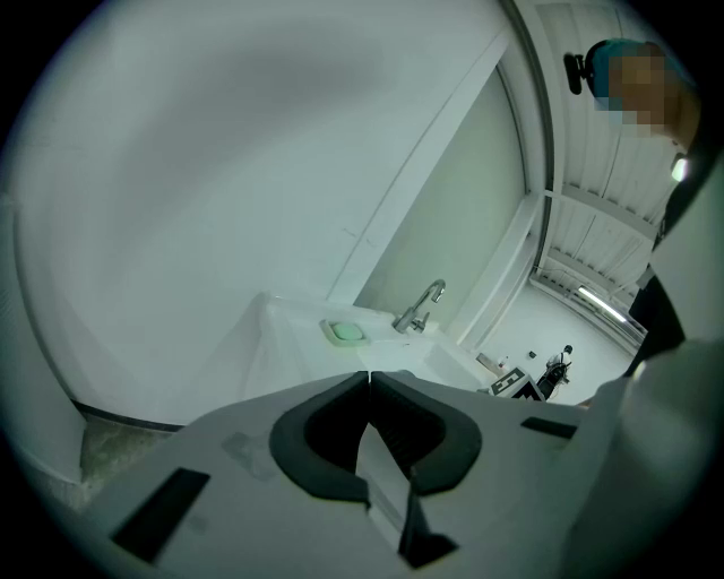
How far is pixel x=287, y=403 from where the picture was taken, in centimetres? 6.9 centimetres
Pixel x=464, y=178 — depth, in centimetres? 72.3 centimetres
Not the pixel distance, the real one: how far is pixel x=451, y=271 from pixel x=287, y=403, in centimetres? 125.7 centimetres
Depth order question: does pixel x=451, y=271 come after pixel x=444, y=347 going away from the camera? yes
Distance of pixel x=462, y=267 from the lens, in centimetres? 119.8 centimetres
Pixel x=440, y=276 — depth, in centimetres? 105.7 centimetres
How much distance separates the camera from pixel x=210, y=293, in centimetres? 29.2 centimetres
